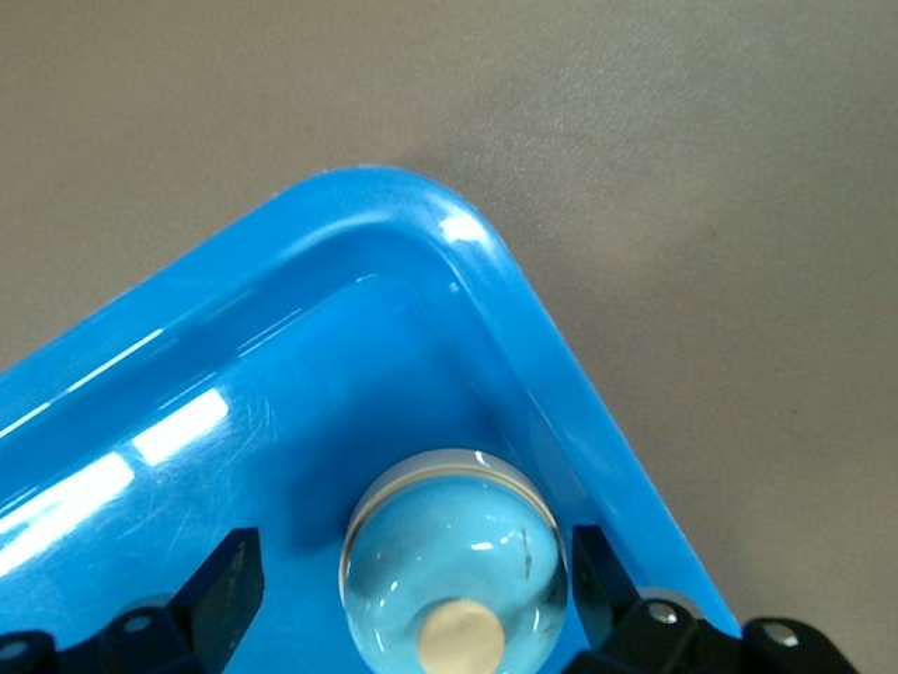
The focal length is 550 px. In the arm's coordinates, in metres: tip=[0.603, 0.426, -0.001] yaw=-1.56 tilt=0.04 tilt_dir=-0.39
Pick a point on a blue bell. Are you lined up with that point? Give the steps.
Blue bell: at (456, 555)
Spot straight below the gripper: (416, 536)
Offset right in the image ≈ 0.011 m
Offset up in the image ≈ 0.012 m, ignoring height (the point only appears below the landing spot because of the viewpoint)
Image right, in the arm's axes = (cos(yaw), sin(yaw)) = (cos(-1.56), sin(-1.56)) = (0.011, -1.000)
Image up, in the arm's axes = (-sin(yaw), cos(yaw)) = (1.000, 0.011)
Move = offset right · image right + offset up · image up = 0.011 · (0.011, -1.000) + 0.012 · (1.000, 0.011) = (0.012, -0.011) m
Goal = tip + move = (0.603, 0.426) + (0.012, -0.011) = (0.615, 0.415) m
Distance to move = √(0.012² + (-0.011)²) = 0.016 m
Lined up (within 0.02 m)? 0.016 < 0.02, so yes
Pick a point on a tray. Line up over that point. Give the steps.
Tray: at (590, 407)
Spot straight below the gripper: (416, 536)
Offset right in the image ≈ 0.043 m
Offset up in the image ≈ 0.046 m
Image right, in the arm's axes = (cos(yaw), sin(yaw)) = (cos(-1.56), sin(-1.56)) = (0.011, -1.000)
Image up, in the arm's axes = (-sin(yaw), cos(yaw)) = (1.000, 0.011)
Move = offset right · image right + offset up · image up = 0.043 · (0.011, -1.000) + 0.046 · (1.000, 0.011) = (0.046, -0.042) m
Goal = tip + move = (0.603, 0.426) + (0.046, -0.042) = (0.649, 0.384) m
Distance to move = √(0.046² + (-0.042)²) = 0.062 m
Lined up already (within 0.02 m)? 0.062 ≥ 0.02, so no
